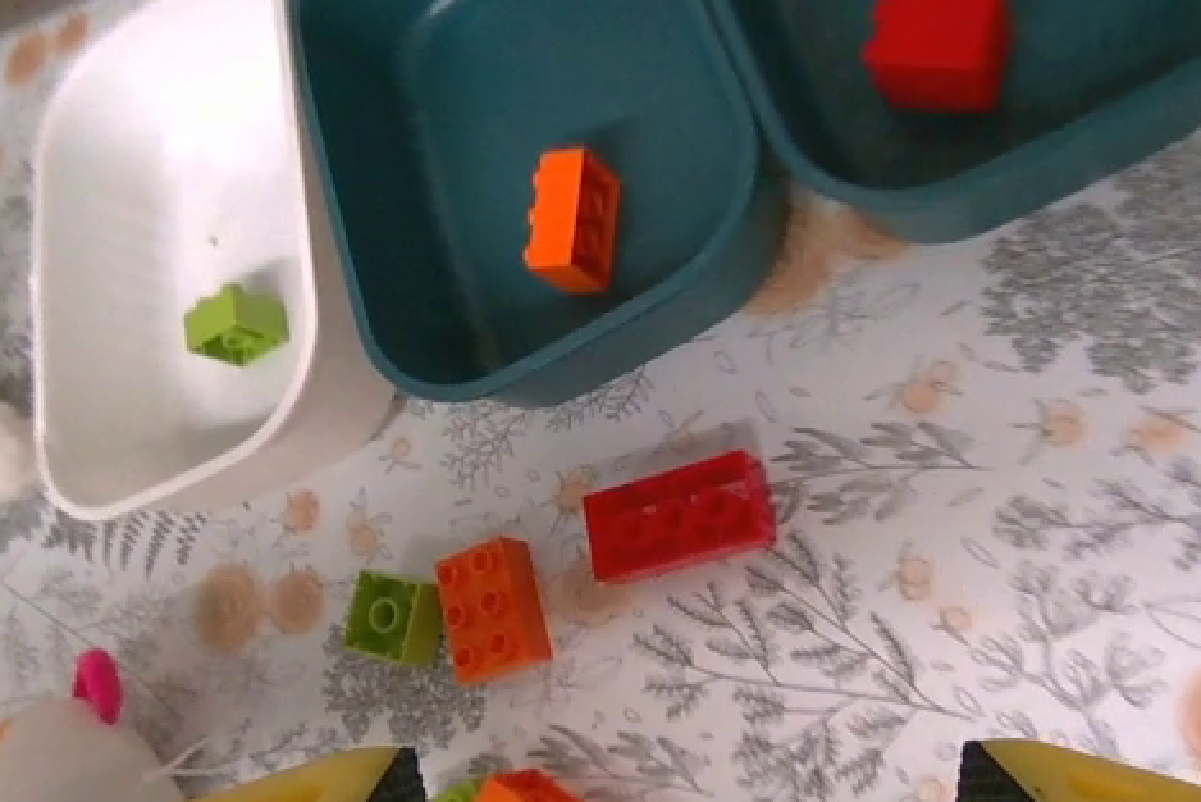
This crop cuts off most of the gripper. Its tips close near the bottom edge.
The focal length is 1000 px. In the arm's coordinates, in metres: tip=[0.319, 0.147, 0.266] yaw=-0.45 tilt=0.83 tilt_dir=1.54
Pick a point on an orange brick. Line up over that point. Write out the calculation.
Orange brick: at (487, 582)
Where the gripper would land: (1019, 735)
Error right in the image ~ -0.183 m
Error up in the image ~ 0.058 m
Image right, in the arm's axes = (cos(yaw), sin(yaw)) = (cos(-0.45), sin(-0.45)) = (0.900, -0.435)
Image up, in the arm's axes = (-sin(yaw), cos(yaw)) = (0.435, 0.900)
Move = error right * image right + error up * image up = -0.183 * (0.900, -0.435) + 0.058 * (0.435, 0.900) = (-0.139, 0.132) m
New position = tip + move = (0.319, 0.147) + (-0.139, 0.132) = (0.180, 0.279) m
Length of the move = sqrt((-0.139)**2 + 0.132**2) = 0.192 m
Lined up already (within 0.02 m)? 0.192 >= 0.02, so no
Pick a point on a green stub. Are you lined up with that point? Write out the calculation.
Green stub: at (231, 326)
Where the gripper would land: (1019, 735)
Error right in the image ~ -0.308 m
Error up in the image ~ 0.177 m
Image right, in the arm's axes = (cos(yaw), sin(yaw)) = (cos(-0.45), sin(-0.45)) = (0.900, -0.435)
Image up, in the arm's axes = (-sin(yaw), cos(yaw)) = (0.435, 0.900)
Move = error right * image right + error up * image up = -0.308 * (0.900, -0.435) + 0.177 * (0.435, 0.900) = (-0.200, 0.293) m
New position = tip + move = (0.319, 0.147) + (-0.200, 0.293) = (0.119, 0.440) m
Length of the move = sqrt((-0.200)**2 + 0.293**2) = 0.355 m
Lined up (within 0.02 m)? 0.355 >= 0.02, so no
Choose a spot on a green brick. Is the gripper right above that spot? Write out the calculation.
Green brick: at (393, 626)
Where the gripper would land: (1019, 735)
Error right in the image ~ -0.224 m
Error up in the image ~ 0.044 m
Image right, in the arm's axes = (cos(yaw), sin(yaw)) = (cos(-0.45), sin(-0.45)) = (0.900, -0.435)
Image up, in the arm's axes = (-sin(yaw), cos(yaw)) = (0.435, 0.900)
Move = error right * image right + error up * image up = -0.224 * (0.900, -0.435) + 0.044 * (0.435, 0.900) = (-0.182, 0.137) m
New position = tip + move = (0.319, 0.147) + (-0.182, 0.137) = (0.137, 0.284) m
Length of the move = sqrt((-0.182)**2 + 0.137**2) = 0.228 m
Lined up (within 0.02 m)? 0.228 >= 0.02, so no
